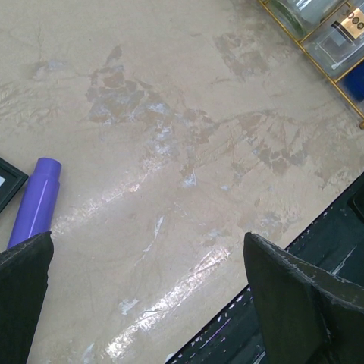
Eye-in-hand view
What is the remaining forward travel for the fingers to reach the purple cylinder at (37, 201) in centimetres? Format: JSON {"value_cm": 11.2}
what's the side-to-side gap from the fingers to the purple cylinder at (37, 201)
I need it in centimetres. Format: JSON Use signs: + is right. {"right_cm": -11.2}
